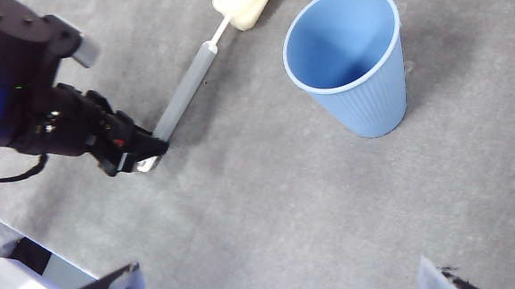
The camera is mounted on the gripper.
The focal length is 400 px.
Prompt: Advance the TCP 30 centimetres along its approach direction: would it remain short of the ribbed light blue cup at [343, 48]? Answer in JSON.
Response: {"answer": false}

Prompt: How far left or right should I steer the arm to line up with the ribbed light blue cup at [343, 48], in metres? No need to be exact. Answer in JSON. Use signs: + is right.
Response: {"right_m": 0.05}

